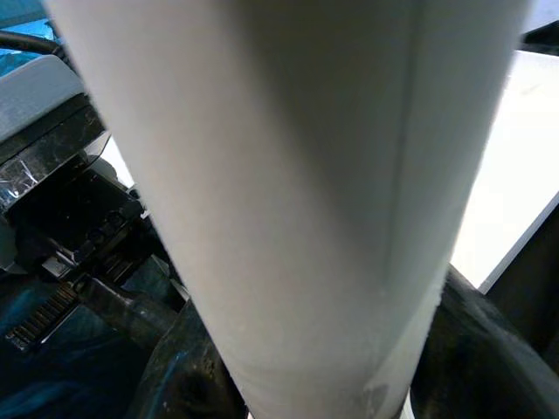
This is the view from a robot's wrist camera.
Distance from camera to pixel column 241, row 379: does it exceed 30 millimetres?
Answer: yep
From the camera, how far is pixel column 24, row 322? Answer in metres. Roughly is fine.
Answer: Maybe 0.12 metres.
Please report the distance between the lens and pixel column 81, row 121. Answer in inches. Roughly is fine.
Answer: The camera is 4 inches from pixel column 81, row 121.
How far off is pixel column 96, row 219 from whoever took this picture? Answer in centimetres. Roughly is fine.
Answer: The camera is 12 centimetres from pixel column 96, row 219.
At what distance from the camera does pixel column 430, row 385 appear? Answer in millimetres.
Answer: Somewhere near 62 millimetres.
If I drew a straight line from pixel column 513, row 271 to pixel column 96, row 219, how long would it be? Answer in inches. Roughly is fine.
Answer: Just about 9 inches.
